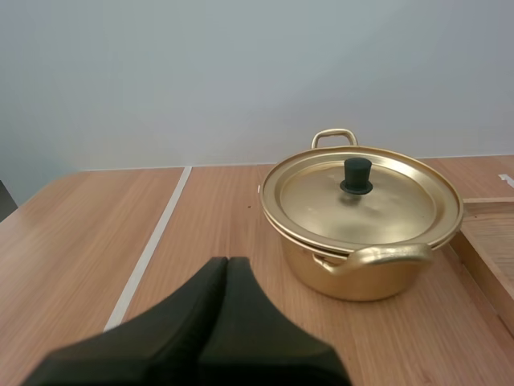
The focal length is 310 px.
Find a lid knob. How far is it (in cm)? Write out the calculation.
Position in the image: (357, 168)
Edges: (356, 158), (356, 194)
Size in the image = 194 - 158 = 36 px
Real size ≈ 3.1 cm
Depth = focal length · real size / size in the image = 310 · 3.1 / 36 = 26.7 cm
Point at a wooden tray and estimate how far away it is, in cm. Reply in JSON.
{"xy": [483, 245], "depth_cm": 29.9}
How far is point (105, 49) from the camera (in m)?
0.41
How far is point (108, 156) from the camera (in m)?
0.50
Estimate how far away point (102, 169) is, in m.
0.52
